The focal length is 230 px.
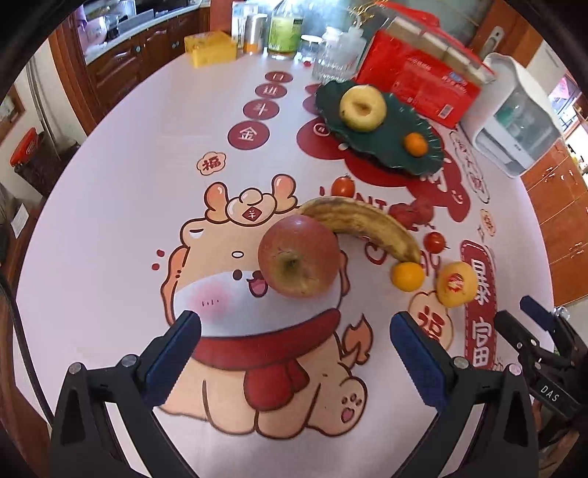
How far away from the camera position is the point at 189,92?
29.6 centimetres

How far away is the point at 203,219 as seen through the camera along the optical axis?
0.215 meters

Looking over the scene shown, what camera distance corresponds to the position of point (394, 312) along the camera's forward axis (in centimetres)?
21.1

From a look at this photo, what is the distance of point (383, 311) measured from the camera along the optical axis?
20.9 cm

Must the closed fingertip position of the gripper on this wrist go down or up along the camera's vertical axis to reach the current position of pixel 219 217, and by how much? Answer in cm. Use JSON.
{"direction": "up", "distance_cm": 6.7}

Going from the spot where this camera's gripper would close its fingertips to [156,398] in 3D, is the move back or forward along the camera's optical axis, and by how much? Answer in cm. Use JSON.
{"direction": "back", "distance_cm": 7.3}

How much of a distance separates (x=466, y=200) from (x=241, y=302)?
0.392 meters

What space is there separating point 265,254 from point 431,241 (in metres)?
0.198

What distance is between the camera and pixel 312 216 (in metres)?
0.205

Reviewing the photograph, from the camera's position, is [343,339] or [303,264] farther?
[343,339]

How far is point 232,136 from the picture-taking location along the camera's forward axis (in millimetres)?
262

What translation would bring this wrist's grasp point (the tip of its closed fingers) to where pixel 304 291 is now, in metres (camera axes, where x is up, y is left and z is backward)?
(0.004, -0.009, -0.033)

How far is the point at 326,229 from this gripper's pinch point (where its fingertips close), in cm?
7.3

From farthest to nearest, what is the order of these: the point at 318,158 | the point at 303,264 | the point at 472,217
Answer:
the point at 472,217
the point at 318,158
the point at 303,264

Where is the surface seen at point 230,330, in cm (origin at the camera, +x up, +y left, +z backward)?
(-7.0, 5.4, -18.1)

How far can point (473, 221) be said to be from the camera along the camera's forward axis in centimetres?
29.0

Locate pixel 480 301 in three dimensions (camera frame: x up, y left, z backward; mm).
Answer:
(-75, -271, -236)

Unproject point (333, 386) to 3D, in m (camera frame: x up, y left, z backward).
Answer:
(-0.124, -0.037, -0.176)

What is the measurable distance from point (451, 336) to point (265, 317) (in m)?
0.223

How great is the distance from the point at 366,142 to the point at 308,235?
211 mm

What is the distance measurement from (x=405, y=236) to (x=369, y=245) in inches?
1.62

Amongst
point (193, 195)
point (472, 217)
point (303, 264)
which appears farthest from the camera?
point (472, 217)

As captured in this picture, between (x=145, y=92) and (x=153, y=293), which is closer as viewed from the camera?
(x=153, y=293)

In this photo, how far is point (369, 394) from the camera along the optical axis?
0.176 meters

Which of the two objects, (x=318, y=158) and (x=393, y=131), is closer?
(x=318, y=158)

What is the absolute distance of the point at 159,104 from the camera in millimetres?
276

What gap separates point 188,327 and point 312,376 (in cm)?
12.9
